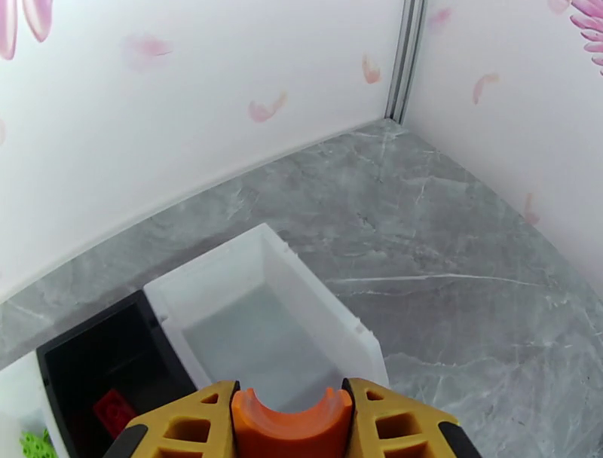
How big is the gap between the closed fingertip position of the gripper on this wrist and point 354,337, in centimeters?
13.5

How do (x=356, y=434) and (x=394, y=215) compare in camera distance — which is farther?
(x=394, y=215)

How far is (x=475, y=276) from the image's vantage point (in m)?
0.341

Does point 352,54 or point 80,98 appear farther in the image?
point 352,54

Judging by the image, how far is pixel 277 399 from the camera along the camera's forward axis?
252mm

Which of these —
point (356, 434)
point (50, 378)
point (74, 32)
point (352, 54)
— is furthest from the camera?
point (352, 54)

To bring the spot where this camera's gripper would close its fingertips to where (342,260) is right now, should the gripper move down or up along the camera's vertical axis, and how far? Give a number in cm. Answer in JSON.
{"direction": "up", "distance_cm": 2.4}

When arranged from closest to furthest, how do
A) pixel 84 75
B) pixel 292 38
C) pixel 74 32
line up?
pixel 74 32 < pixel 84 75 < pixel 292 38

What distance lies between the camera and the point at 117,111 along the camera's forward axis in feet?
0.977

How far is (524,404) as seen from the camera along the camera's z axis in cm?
22.9

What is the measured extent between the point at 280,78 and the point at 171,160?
0.190m

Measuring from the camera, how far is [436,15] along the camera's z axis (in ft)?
1.347

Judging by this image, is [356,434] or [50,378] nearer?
[356,434]

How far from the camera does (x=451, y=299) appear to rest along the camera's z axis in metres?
0.320

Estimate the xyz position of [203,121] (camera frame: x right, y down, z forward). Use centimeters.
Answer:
(-11.6, -15.3, 38.2)

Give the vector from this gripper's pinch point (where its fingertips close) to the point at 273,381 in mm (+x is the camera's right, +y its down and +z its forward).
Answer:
(-19, 79, 172)

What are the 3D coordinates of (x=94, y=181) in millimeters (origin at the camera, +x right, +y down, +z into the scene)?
(-244, -71, 328)

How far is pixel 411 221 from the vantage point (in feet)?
1.297

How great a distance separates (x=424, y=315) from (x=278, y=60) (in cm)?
37.5

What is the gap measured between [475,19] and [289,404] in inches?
24.27

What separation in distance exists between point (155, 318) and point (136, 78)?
0.261m

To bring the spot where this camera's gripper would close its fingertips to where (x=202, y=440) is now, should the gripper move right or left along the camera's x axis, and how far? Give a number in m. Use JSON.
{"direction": "left", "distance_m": 0.022}

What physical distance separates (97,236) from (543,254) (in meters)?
0.652

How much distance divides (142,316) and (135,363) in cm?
8.3

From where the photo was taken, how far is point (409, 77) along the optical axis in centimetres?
52.8

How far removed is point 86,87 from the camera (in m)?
0.253

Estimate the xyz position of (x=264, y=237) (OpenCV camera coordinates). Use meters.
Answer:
(-0.024, -0.001, 0.270)
